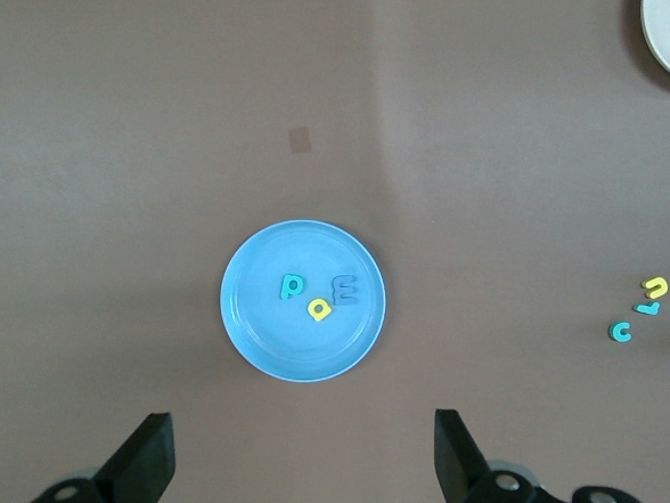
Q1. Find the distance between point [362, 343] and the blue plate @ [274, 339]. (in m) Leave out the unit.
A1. 0.110

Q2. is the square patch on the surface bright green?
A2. no, the square patch is brown.

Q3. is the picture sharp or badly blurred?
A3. fairly sharp

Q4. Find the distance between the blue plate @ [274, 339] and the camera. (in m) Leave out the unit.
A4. 0.549

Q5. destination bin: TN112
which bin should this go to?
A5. it should go to bin TN112.

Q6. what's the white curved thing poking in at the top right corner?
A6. looks like a plate's edge

